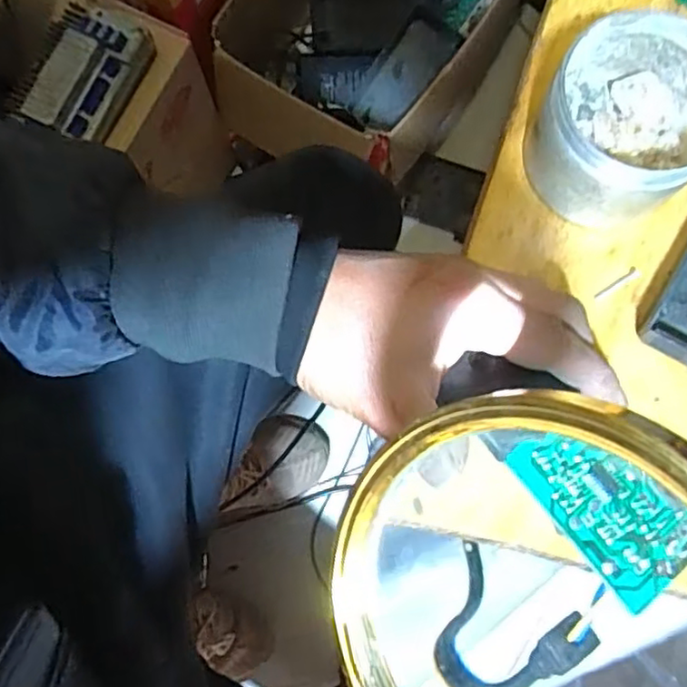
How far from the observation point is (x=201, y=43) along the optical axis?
0.766 metres

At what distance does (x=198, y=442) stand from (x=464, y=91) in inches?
25.94

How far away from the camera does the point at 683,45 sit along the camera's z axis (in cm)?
30.4

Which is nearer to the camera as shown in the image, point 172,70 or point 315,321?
point 315,321

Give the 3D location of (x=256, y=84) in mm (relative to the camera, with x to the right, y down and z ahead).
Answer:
(-96, -286, 718)

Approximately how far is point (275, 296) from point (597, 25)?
200 millimetres

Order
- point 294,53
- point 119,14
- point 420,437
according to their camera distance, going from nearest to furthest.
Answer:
point 420,437, point 119,14, point 294,53

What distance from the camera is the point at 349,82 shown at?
32.52 inches

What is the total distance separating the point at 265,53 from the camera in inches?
33.26

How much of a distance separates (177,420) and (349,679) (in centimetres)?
31.7

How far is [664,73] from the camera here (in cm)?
32.4

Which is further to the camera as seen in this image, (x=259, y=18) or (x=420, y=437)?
(x=259, y=18)

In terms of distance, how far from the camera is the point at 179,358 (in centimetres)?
29.7

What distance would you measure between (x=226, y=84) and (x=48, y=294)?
55.7 centimetres

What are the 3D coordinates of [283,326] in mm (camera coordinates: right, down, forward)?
(-24, -7, 263)

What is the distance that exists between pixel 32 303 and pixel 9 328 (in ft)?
0.053

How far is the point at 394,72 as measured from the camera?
82.5 cm

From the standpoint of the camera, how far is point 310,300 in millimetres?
260

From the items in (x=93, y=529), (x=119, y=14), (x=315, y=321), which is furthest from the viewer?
(x=119, y=14)

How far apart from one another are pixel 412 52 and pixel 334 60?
3.91 inches

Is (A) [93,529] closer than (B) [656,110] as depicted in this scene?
No

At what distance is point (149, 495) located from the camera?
1.390 ft

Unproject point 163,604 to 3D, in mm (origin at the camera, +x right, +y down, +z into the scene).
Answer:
(-115, 167, 411)
